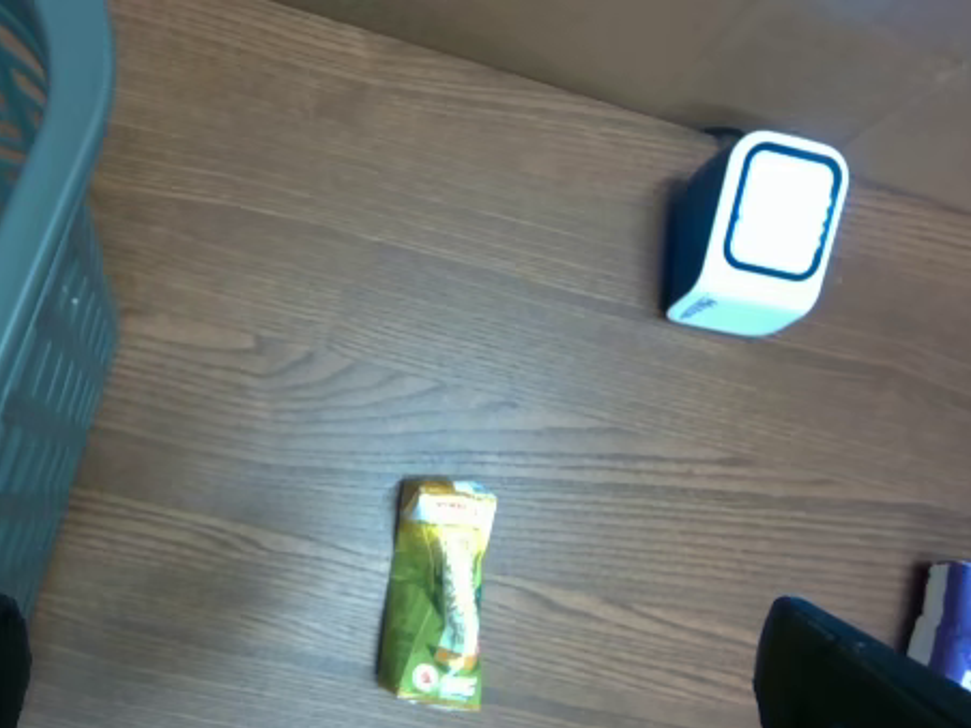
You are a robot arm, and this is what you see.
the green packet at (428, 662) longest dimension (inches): 5
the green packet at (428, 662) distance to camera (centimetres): 41
